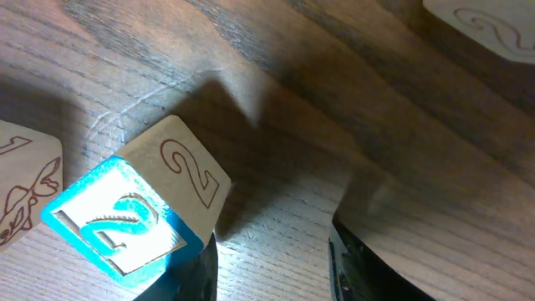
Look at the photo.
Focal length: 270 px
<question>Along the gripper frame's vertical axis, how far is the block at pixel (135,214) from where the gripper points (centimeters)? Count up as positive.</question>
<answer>3.2</answer>
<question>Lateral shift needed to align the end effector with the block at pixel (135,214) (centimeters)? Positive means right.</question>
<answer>-2.9</answer>
